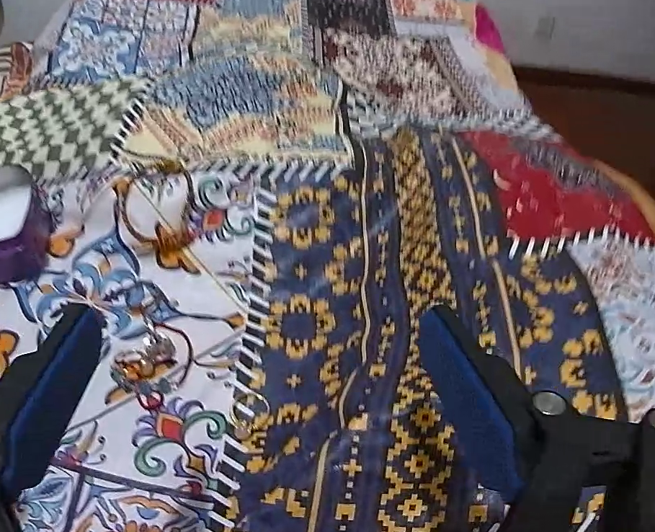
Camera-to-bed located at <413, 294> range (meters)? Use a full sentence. From the lens, the bed located at <413, 294> is about 0.23 metres away.
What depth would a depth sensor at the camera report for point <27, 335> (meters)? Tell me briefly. The depth at point <27, 335> is 0.22 metres.
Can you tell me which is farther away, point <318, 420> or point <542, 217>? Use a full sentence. Between point <542, 217> and point <318, 420>, the one that lies farther from the camera is point <542, 217>.
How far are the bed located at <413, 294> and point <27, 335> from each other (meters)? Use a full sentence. The real-world distance between the bed located at <413, 294> and point <27, 335> is approximately 0.22 metres.
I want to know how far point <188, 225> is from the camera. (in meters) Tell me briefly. The distance from the camera to point <188, 225> is 0.27 metres.
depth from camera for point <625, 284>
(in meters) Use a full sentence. From the viewpoint of this photo, point <625, 284> is 0.20 metres away.
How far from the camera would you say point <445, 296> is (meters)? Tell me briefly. Measured from the camera, point <445, 296> is 0.22 metres away.
